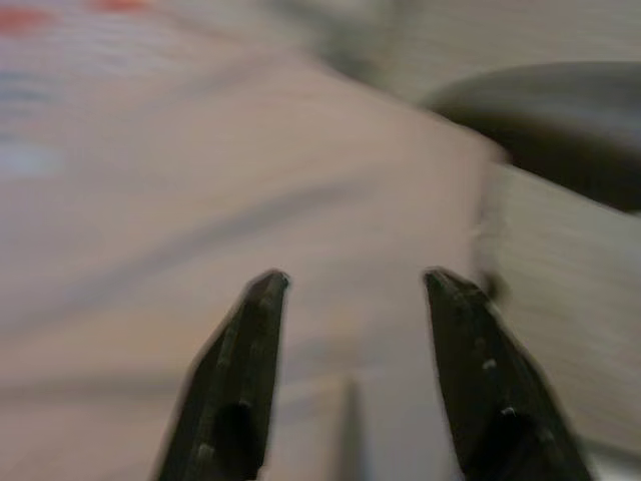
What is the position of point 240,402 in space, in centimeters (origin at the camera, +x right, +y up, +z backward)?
(-1.4, -2.7, -6.8)

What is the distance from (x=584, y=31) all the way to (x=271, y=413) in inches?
42.48

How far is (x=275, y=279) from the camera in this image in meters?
0.102

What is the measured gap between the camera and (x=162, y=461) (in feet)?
0.215

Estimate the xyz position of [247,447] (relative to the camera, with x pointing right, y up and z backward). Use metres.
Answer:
(-0.014, -0.039, -0.076)

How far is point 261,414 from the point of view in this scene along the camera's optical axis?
0.076 m

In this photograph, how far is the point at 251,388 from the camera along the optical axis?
0.072 m

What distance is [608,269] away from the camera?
875mm

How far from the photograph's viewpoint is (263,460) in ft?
0.280

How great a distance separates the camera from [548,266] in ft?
2.803

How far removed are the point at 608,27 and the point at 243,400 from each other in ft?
3.649

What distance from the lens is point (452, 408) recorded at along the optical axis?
0.088 m

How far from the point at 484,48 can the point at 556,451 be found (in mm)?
955

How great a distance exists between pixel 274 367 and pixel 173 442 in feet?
0.091

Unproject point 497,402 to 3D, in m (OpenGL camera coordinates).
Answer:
(0.029, -0.027, -0.067)

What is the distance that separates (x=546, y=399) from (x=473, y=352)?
0.046 ft

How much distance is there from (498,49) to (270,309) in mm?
950

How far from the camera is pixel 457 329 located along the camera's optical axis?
86mm
